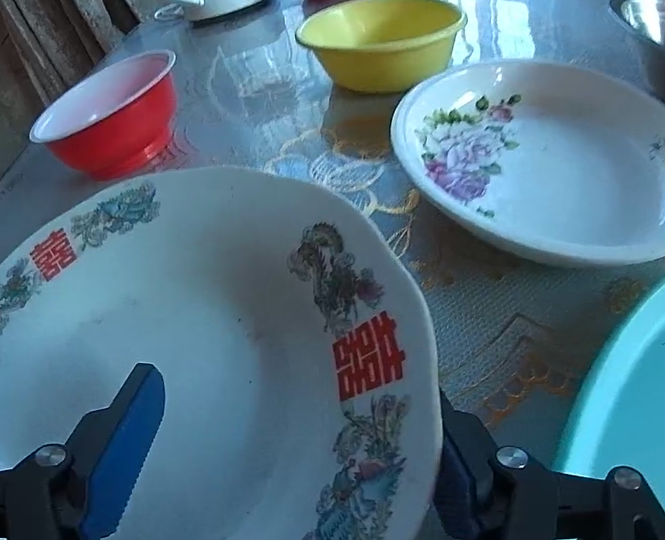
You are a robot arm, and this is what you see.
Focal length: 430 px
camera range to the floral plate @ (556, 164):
17.8 cm
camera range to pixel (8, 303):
14.7 cm
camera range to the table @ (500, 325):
13.7 cm
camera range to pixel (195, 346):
14.5 cm
